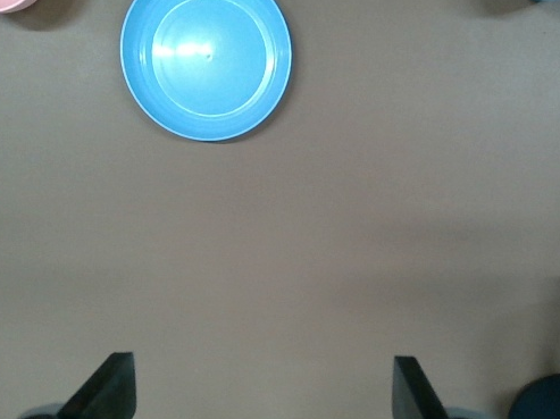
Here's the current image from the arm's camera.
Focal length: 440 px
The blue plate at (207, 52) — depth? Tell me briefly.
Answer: Somewhere near 20.9 in.
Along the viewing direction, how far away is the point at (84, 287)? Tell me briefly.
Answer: About 23.7 in.
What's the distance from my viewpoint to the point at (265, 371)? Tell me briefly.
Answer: Estimated at 24.6 in.
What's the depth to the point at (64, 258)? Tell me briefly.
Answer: Roughly 23.3 in.
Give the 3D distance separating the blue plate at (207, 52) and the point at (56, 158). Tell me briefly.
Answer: Approximately 9.2 in.
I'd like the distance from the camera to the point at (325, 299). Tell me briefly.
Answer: Maybe 23.6 in.
